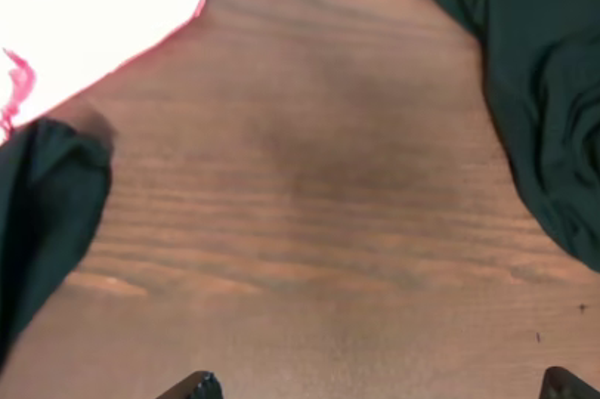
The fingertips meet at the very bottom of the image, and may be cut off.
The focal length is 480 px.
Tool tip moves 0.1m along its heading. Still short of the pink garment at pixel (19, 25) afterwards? Yes
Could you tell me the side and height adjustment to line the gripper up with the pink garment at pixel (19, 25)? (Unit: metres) You'd go 0.256m left and 0.049m up.
